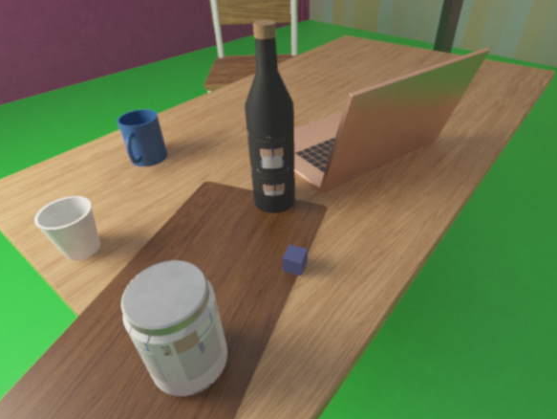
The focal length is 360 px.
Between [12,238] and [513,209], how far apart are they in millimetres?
1760

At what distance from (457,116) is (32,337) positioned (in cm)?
142.8

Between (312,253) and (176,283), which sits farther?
(312,253)

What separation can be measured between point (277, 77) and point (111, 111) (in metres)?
2.367

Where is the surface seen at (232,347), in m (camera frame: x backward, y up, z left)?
(-0.452, -0.170, 0.056)

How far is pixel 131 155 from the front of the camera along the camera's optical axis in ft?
2.383

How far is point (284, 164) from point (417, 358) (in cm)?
81.7

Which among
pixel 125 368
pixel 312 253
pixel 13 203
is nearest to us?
pixel 125 368

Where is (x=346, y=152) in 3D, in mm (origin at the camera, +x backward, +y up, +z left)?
(-624, 98, -117)

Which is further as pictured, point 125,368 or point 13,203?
point 13,203

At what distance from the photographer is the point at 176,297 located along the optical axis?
0.353 m

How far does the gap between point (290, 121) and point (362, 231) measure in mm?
215

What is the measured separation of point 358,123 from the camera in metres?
0.578

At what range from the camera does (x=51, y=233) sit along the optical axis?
53.1 cm

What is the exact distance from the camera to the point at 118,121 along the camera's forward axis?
74.3 cm

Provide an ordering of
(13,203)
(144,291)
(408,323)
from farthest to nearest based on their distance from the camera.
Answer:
(408,323) → (13,203) → (144,291)

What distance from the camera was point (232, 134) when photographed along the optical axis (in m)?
0.885

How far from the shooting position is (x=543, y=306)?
1195 mm

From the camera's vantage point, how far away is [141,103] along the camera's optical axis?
261.5 centimetres

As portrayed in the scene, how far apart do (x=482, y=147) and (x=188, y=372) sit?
2.452 feet

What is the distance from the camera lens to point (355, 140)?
0.611 m

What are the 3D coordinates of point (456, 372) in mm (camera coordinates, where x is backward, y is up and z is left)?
(-1041, -467, -510)
